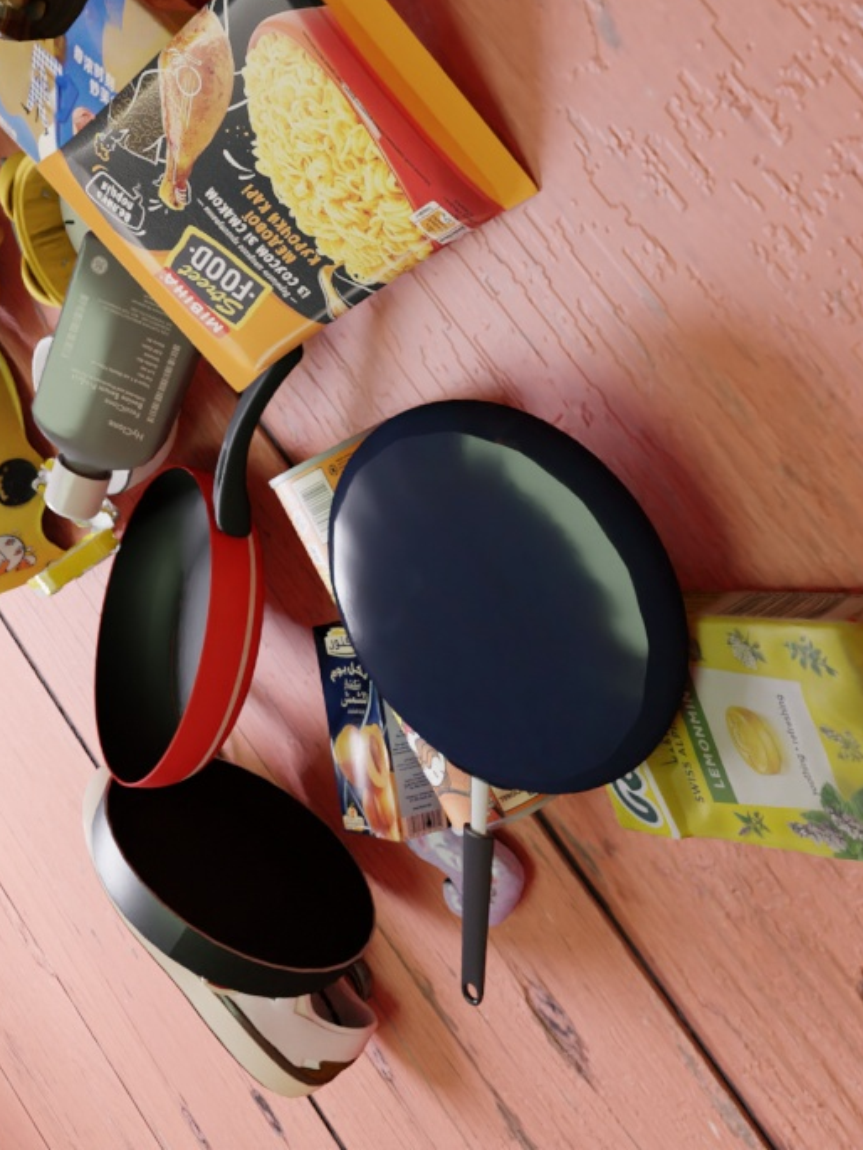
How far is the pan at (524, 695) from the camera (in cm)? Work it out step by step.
Endpoints: (433, 402), (474, 1002)
Actual size ≈ 29.8 cm
Size in pixels = sqrt((474 - 433)^2 + (1002 - 402)^2) = 601 px
Focal length ≈ 1540 px
Distance from the camera = focal length * actual size / size in pixels = 1540 * 29.8 / 601 = 76.4 cm
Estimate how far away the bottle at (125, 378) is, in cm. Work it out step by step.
Endpoints: (144, 290), (59, 516)
Actual size ≈ 14.4 cm
Size in pixels = sqrt((144 - 59)^2 + (516 - 290)^2) = 241 px
Distance from the camera = focal length * actual size / size in pixels = 1540 * 14.4 / 241 = 92.0 cm
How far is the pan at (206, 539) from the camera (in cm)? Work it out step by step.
Endpoints: (256, 377), (198, 774)
Actual size ≈ 24.7 cm
Size in pixels = sqrt((256 - 198)^2 + (774 - 377)^2) = 401 px
Distance from the camera = focal length * actual size / size in pixels = 1540 * 24.7 / 401 = 94.9 cm
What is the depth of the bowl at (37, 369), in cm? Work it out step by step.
Endpoints: (30, 358), (165, 457)
Actual size ≈ 11.0 cm
Size in pixels = sqrt((165 - 30)^2 + (457 - 358)^2) = 167 px
Distance from the camera = focal length * actual size / size in pixels = 1540 * 11.0 / 167 = 101.4 cm
